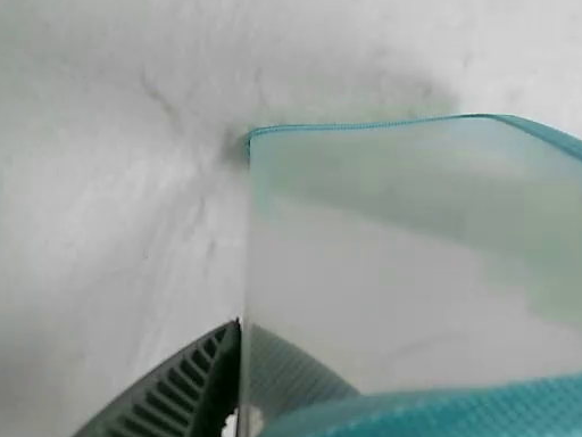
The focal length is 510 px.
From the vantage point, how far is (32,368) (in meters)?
0.260

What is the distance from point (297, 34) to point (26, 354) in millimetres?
213

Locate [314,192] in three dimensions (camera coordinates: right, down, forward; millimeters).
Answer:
(9, -10, 197)

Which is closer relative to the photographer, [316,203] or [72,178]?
[316,203]

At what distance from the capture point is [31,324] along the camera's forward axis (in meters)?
0.258

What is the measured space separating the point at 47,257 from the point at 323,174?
0.152 meters

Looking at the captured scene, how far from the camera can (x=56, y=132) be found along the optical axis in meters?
0.253

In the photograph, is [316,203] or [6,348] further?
[6,348]

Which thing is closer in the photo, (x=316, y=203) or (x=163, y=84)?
(x=316, y=203)

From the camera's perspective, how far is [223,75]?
10.09 inches

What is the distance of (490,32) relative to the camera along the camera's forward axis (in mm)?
264

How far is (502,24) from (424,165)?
0.112 metres

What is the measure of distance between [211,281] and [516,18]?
0.202 meters

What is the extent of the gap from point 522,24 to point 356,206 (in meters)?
0.145

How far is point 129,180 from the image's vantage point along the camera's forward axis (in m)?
0.256

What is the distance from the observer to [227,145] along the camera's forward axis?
259mm

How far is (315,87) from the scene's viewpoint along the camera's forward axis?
0.260 meters

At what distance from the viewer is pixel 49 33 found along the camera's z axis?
250 mm

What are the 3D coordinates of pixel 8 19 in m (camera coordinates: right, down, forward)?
(-0.138, -0.097, 0.248)

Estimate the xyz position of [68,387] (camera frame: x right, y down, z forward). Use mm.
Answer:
(-116, 88, 262)
